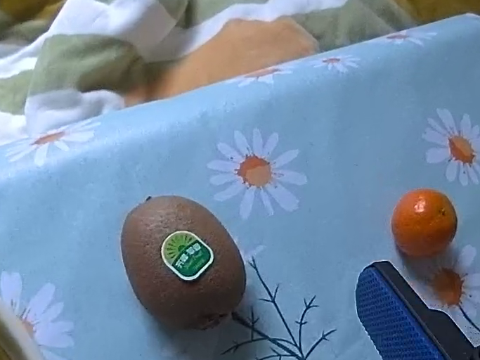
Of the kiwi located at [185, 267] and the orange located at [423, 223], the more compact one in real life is the orange.
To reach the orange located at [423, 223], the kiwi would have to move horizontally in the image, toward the right.
